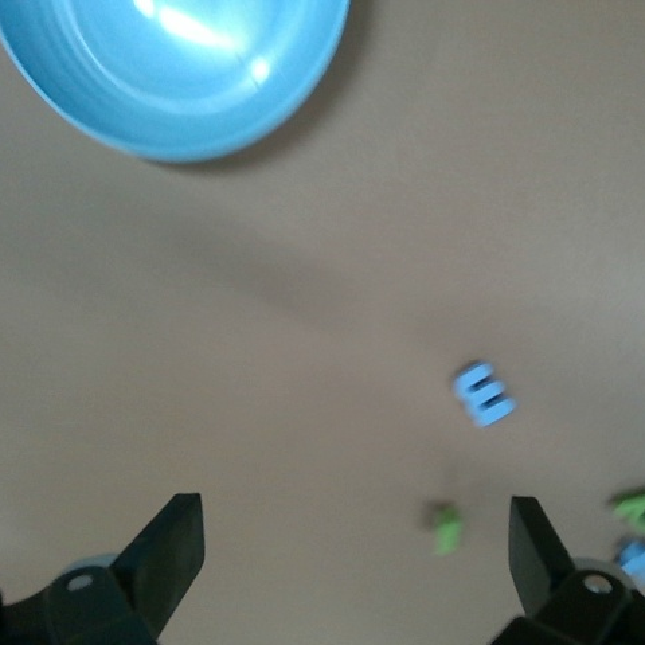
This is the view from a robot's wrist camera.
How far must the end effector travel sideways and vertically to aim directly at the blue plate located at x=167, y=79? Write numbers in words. Left: five inches, up: eight inches
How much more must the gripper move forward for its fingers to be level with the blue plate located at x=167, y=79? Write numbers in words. Six inches
